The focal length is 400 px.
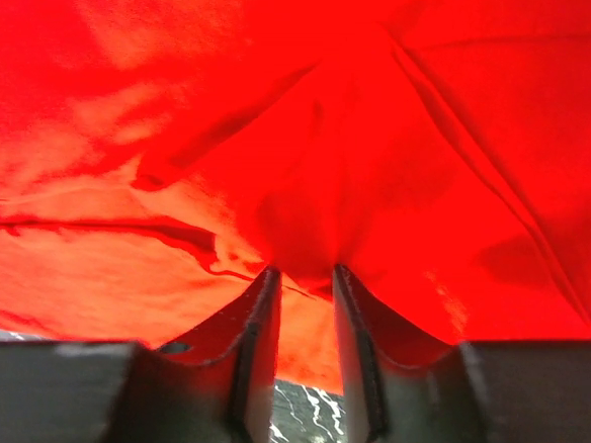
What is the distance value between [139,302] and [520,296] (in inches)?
8.94

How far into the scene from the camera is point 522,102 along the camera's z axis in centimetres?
10.1

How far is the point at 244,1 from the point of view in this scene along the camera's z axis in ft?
0.374

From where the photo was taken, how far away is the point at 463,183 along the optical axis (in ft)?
0.394

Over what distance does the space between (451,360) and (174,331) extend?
26.3 cm

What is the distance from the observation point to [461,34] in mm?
97

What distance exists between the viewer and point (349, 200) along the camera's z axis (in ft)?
0.462

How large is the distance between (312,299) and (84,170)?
127 millimetres

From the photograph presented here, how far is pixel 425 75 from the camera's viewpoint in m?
0.107

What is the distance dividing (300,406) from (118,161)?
0.672 feet

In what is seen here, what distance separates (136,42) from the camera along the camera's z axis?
14.0 centimetres

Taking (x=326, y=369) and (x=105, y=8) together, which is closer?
(x=105, y=8)

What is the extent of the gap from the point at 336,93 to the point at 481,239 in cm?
6.7

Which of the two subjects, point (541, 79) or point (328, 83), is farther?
point (328, 83)

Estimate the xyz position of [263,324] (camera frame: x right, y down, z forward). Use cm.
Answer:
(-0.7, 2.4, 9.4)

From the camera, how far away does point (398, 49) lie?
10.5 centimetres

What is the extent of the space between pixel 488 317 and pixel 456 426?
125 millimetres

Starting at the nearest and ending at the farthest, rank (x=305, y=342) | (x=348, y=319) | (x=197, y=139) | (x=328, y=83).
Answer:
(x=348, y=319), (x=328, y=83), (x=197, y=139), (x=305, y=342)

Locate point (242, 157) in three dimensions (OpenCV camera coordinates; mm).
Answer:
(-19, -23, 144)

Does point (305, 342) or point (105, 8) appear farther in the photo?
point (305, 342)

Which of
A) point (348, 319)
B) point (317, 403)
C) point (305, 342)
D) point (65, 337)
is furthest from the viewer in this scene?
point (65, 337)

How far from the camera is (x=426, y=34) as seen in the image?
0.101m

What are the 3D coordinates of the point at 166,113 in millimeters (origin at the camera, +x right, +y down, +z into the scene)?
(-49, -41, 152)
